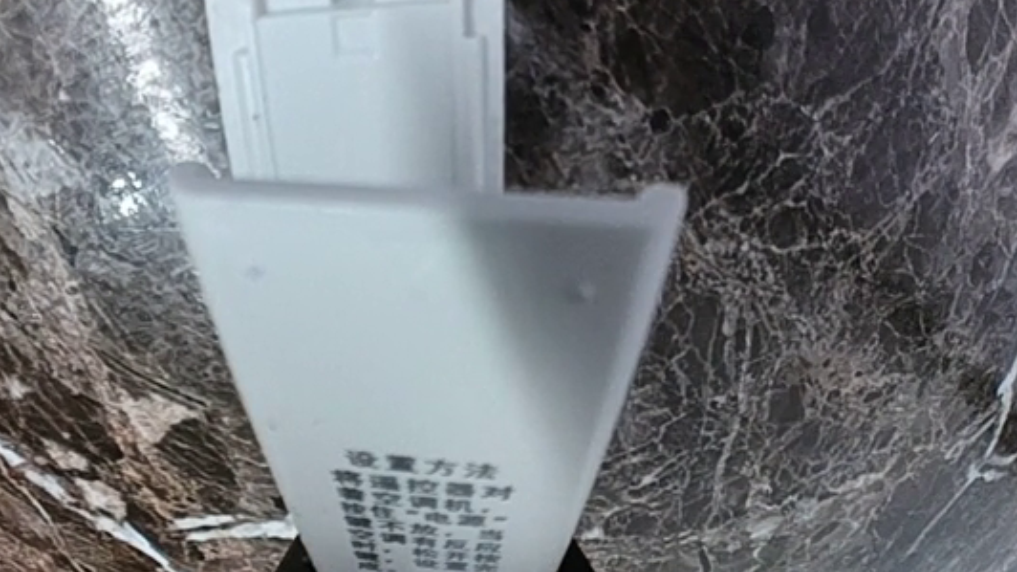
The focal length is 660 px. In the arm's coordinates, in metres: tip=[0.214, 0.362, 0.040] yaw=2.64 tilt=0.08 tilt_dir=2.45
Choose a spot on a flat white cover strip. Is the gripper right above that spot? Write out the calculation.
Flat white cover strip: at (429, 377)
Where the gripper would land: (431, 538)
Offset right in the image ≈ -0.001 m
Offset up in the image ≈ 0.056 m
Image right, in the arm's axes = (cos(yaw), sin(yaw)) = (cos(2.64), sin(2.64)) = (-0.877, 0.481)
Image up, in the arm's axes = (-sin(yaw), cos(yaw)) = (-0.481, -0.877)
Move = offset right · image right + offset up · image up = -0.001 · (-0.877, 0.481) + 0.056 · (-0.481, -0.877) = (-0.026, -0.050) m
Goal = tip + move = (0.214, 0.362) + (-0.026, -0.050) = (0.188, 0.312) m
Length of the move = √((-0.026)² + (-0.050)²) = 0.056 m
Lined up (within 0.02 m)? 0.056 ≥ 0.02, so no
